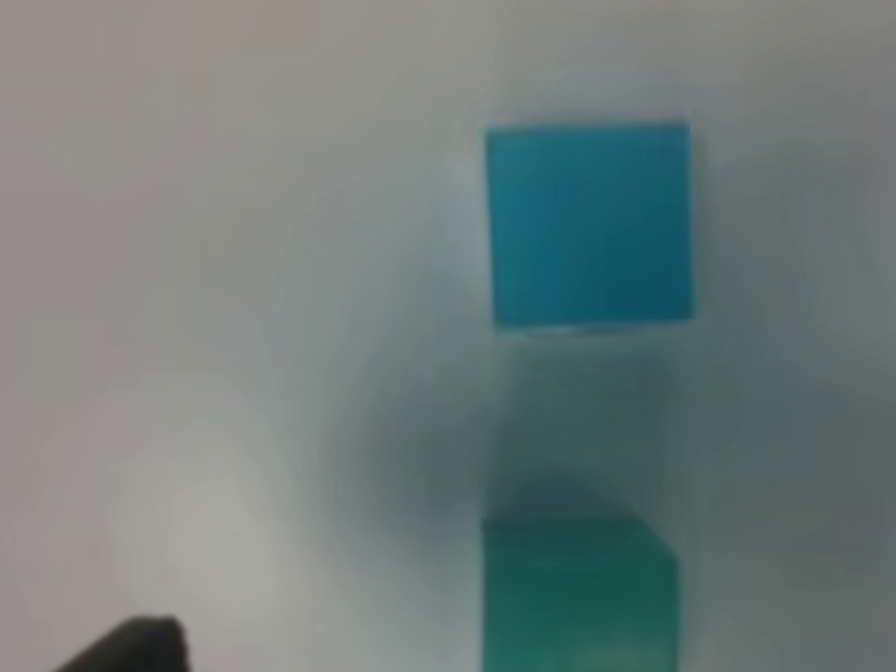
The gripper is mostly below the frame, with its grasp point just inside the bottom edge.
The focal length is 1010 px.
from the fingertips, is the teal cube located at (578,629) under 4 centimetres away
no

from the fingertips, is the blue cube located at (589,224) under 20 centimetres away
yes

